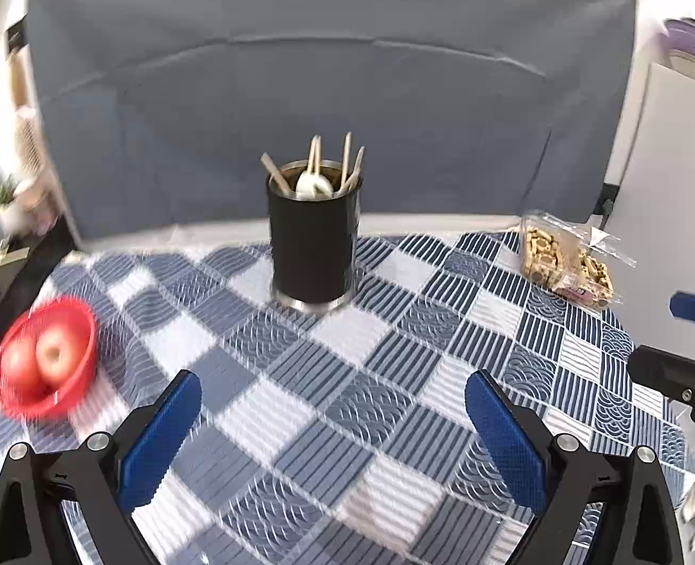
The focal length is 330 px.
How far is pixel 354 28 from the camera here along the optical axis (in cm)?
35.6

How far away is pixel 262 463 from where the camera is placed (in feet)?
0.86

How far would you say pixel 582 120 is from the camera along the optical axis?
1.553ft

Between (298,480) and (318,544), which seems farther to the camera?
(298,480)

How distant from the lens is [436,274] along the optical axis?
1.578 ft

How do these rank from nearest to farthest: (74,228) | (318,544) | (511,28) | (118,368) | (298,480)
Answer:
1. (318,544)
2. (298,480)
3. (118,368)
4. (511,28)
5. (74,228)

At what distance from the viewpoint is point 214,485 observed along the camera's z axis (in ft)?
0.78

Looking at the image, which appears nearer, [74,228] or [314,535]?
[314,535]

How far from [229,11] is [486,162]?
48.8 centimetres

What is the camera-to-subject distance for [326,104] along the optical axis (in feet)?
1.41

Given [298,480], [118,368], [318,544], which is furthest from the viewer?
[118,368]

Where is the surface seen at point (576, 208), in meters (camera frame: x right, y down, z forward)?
(0.544, -0.173, 0.622)

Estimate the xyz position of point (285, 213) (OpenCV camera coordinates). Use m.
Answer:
(-0.064, -0.071, 0.327)

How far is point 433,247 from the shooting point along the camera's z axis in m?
0.53

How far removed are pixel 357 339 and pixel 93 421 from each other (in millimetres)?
327

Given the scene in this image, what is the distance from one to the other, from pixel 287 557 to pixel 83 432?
252 millimetres

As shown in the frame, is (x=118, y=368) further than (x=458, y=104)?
No

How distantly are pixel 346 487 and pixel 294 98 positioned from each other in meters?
0.48

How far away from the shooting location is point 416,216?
58.8 centimetres

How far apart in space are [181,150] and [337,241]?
0.31 meters

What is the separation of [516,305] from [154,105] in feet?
2.02

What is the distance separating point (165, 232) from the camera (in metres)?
0.53

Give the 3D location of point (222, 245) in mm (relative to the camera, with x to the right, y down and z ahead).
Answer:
(-202, -60, 504)
